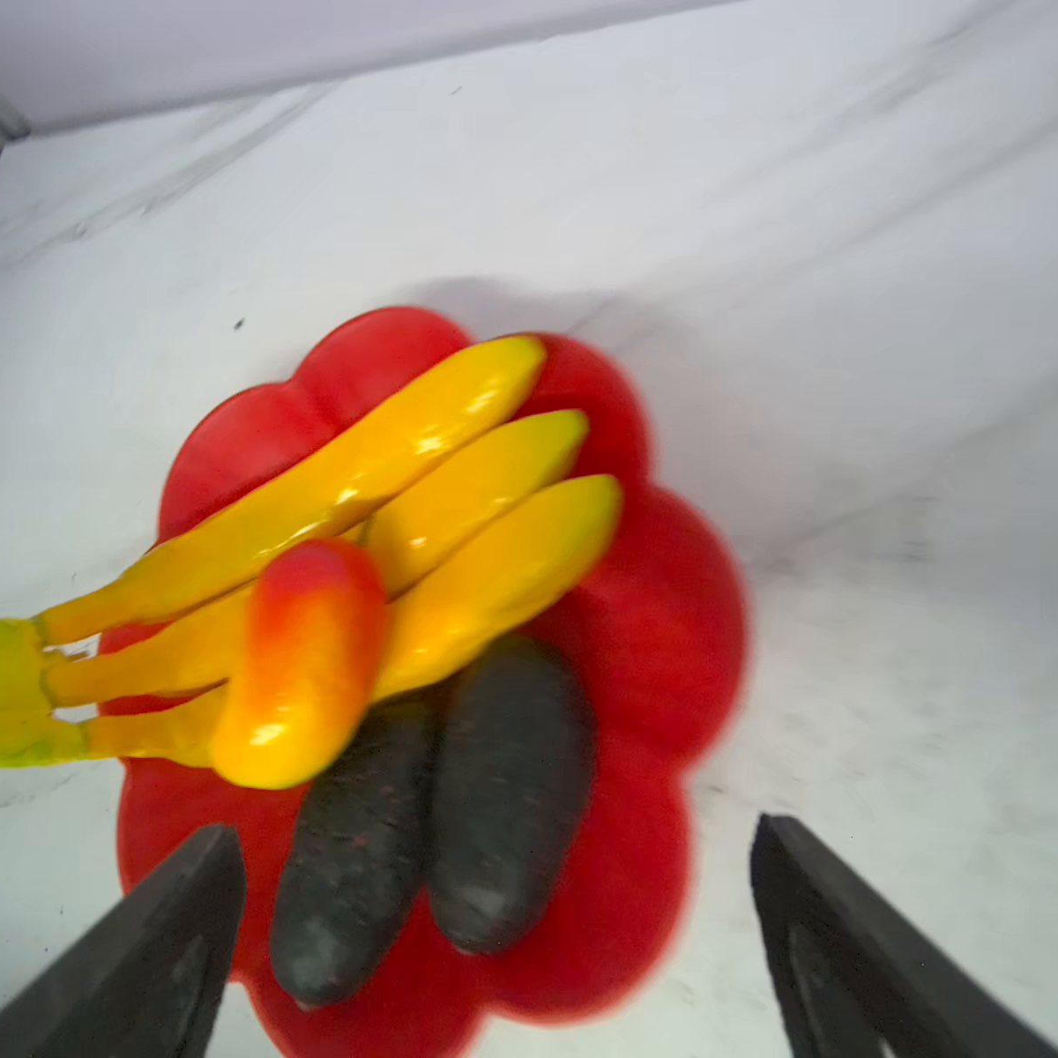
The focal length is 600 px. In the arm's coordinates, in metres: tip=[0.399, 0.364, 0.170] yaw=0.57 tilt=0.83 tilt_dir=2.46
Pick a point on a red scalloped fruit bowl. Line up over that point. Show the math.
Red scalloped fruit bowl: at (647, 629)
Going straight down, the gripper lands at: (600, 776)
Offset right in the image ≈ 0.020 m
Offset up in the image ≈ 0.046 m
Image right, in the arm's axes = (cos(yaw), sin(yaw)) = (cos(0.57), sin(0.57)) = (0.842, 0.540)
Image up, in the arm's axes = (-sin(yaw), cos(yaw)) = (-0.540, 0.842)
Move = offset right · image right + offset up · image up = 0.020 · (0.842, 0.540) + 0.046 · (-0.540, 0.842) = (-0.008, 0.050) m
Target = tip + move = (0.399, 0.364) + (-0.008, 0.050) = (0.391, 0.414) m
Length of the move = √((-0.008)² + 0.050²) = 0.051 m
Lined up before moving (within 0.02 m)? 0.051 ≥ 0.02, so no
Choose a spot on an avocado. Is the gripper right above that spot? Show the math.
Avocado: at (512, 773)
Going straight down, the gripper lands at: (600, 776)
Offset right in the image ≈ -0.024 m
Offset up in the image ≈ 0.003 m
Image right, in the arm's axes = (cos(yaw), sin(yaw)) = (cos(0.57), sin(0.57)) = (0.842, 0.540)
Image up, in the arm's axes = (-sin(yaw), cos(yaw)) = (-0.540, 0.842)
Move = offset right · image right + offset up · image up = -0.024 · (0.842, 0.540) + 0.003 · (-0.540, 0.842) = (-0.022, -0.010) m
Target = tip + move = (0.399, 0.364) + (-0.022, -0.010) = (0.377, 0.354) m
Length of the move = √((-0.022)² + (-0.010)²) = 0.024 m
Lined up (within 0.02 m)? 0.024 ≥ 0.02, so no
